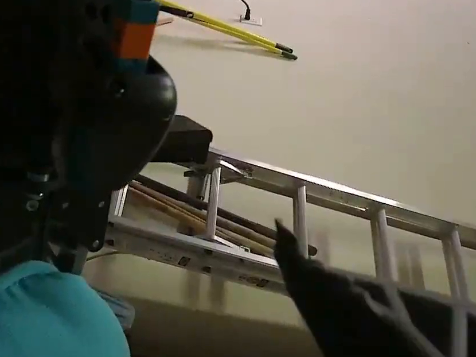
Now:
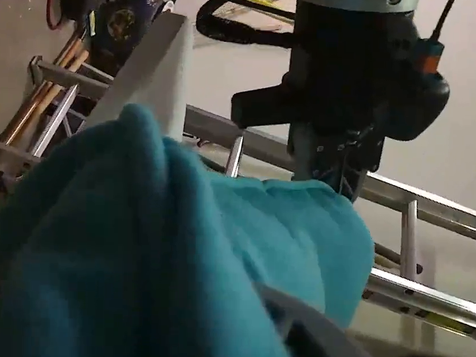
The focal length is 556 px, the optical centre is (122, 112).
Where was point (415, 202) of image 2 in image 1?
[303, 188]
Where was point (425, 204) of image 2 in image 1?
[314, 189]
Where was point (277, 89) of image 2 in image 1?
moved
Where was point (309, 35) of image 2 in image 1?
moved
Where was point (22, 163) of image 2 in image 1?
out of view
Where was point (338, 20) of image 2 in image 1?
moved
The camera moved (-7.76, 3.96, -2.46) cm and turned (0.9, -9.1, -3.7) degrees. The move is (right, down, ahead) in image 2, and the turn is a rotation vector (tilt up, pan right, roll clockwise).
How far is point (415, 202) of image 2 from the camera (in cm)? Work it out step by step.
Same point in image 1: (303, 188)
Lens distortion: too large to triangulate
Estimated depth ≈ 176.6 cm
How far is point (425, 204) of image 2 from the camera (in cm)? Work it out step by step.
Same point in image 1: (314, 189)
Lens distortion: too large to triangulate
Estimated depth ≈ 176.9 cm
